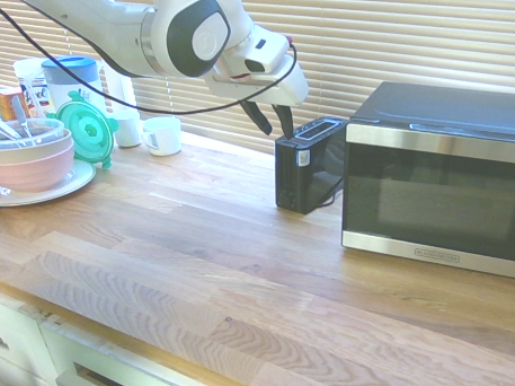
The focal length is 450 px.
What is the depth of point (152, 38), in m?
0.560
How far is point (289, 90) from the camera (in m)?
0.700
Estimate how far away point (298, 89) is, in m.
0.699
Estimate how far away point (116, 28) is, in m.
0.590
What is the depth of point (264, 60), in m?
0.653
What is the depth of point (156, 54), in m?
0.570
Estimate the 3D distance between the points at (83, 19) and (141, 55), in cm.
7.6
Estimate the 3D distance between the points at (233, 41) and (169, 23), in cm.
11.8
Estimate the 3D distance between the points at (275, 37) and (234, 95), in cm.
15.0
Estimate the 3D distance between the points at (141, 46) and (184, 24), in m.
0.070
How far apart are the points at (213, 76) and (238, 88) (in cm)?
5.0
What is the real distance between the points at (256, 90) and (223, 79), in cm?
6.5
